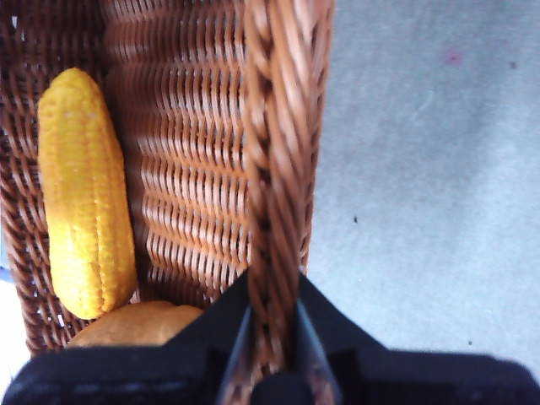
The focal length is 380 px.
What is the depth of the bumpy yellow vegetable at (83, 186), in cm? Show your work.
Actual span ≈ 12.4 cm
Edges: (70, 69), (98, 316)
Span in pixels = √((98 - 70)² + (316 - 69)²) = 249 px
Depth = focal length × actual span / span in pixels = 380 × 12.4 / 249 = 18.9 cm
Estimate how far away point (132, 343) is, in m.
0.164
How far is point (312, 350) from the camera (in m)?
0.082
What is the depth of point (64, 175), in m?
0.183
